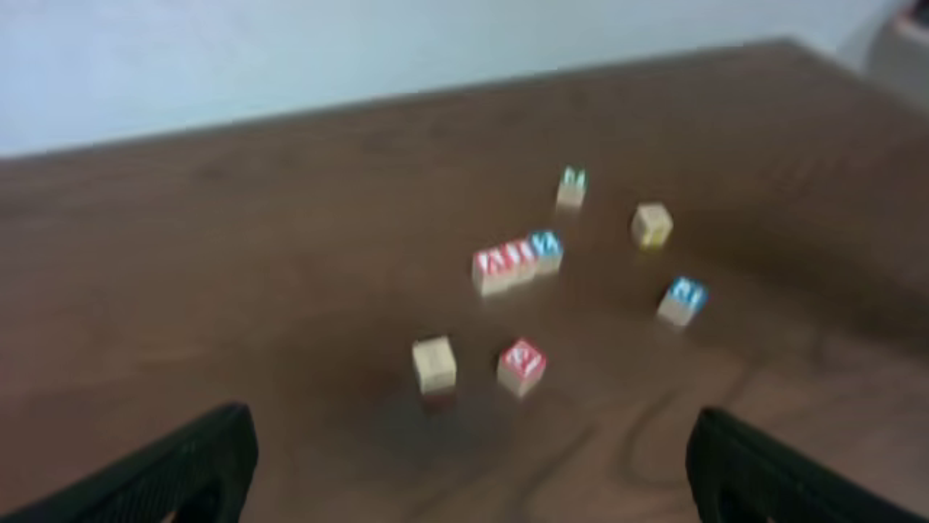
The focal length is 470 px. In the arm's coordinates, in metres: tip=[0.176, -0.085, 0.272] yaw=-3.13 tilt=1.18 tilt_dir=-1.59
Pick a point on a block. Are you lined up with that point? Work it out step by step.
Block: at (520, 368)
Going straight down, the gripper lands: below the picture
Offset right in the picture: about 0.062 m
Offset up in the picture: about 0.153 m
Picture right, in the arm's axes = (cos(yaw), sin(yaw)) = (cos(-3.13), sin(-3.13)) = (-1.000, -0.012)
Picture up, in the arm's axes = (-sin(yaw), cos(yaw)) = (0.012, -1.000)
Move = offset right * picture right + offset up * picture up = 0.062 * (-1.000, -0.012) + 0.153 * (0.012, -1.000) = (-0.060, -0.154) m
Goal = tip + move = (0.176, -0.085) + (-0.060, -0.154) = (0.116, -0.239) m
Distance to move = sqrt((-0.060)^2 + (-0.154)^2) = 0.165 m
Lined up (within 0.02 m)? 0.165 >= 0.02, so no
